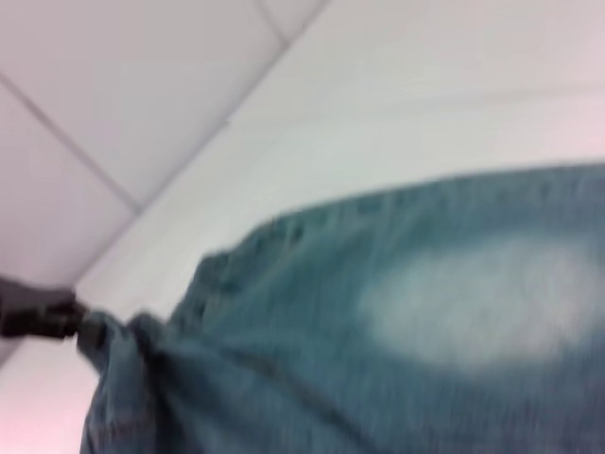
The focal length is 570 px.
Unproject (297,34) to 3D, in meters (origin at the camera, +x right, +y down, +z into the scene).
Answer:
(-0.021, -0.357, 1.059)

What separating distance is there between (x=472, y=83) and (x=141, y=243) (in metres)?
0.50

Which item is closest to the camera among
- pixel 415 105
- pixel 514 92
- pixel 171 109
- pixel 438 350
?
pixel 438 350

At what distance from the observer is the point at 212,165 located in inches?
34.41

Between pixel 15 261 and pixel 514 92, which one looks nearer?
pixel 514 92

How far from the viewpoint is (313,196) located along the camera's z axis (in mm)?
607

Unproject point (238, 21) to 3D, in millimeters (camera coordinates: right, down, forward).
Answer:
(-120, -354, 984)

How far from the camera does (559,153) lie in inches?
16.66

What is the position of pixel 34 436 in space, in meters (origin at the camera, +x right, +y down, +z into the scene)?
(-0.290, 0.220, 0.612)

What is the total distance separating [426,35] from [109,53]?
469mm

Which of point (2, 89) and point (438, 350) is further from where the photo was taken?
point (2, 89)

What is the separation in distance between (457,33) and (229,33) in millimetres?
447

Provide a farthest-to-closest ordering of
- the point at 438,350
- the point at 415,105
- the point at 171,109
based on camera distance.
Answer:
the point at 171,109
the point at 415,105
the point at 438,350

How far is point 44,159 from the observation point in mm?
832

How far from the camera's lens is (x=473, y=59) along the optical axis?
0.60 m

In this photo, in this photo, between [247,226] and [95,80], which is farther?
[95,80]

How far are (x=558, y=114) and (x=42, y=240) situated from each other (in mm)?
711

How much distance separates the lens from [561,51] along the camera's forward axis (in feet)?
1.68

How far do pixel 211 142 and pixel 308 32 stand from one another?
290 millimetres

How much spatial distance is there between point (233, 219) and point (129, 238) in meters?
0.26

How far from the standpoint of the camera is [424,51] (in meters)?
0.69

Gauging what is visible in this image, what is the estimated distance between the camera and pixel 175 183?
3.035ft

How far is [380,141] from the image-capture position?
60.2 centimetres
